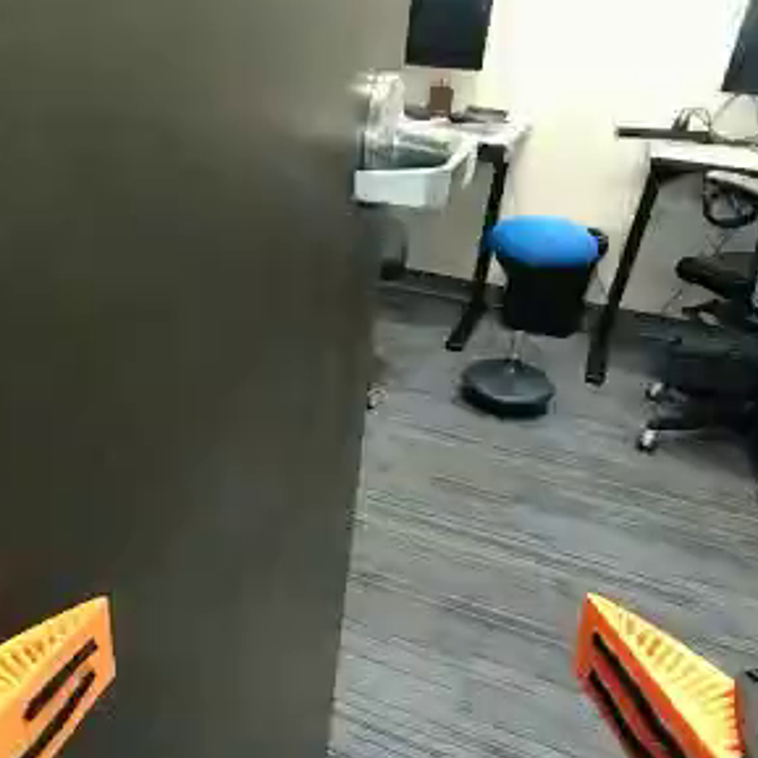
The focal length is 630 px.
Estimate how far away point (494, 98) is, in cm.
246.2
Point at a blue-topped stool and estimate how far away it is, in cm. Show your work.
Position in the image: (546, 255)
Edges: (489, 409), (556, 218)
Apparent size = √((556 − 489)² + (409 − 218)²) = 202 px
Actual size ≈ 60.0 cm
Depth = focal length × actual size ÷ apparent size = 630 × 60.0 ÷ 202 = 187.1 cm
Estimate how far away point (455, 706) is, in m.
1.207
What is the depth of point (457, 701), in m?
1.216
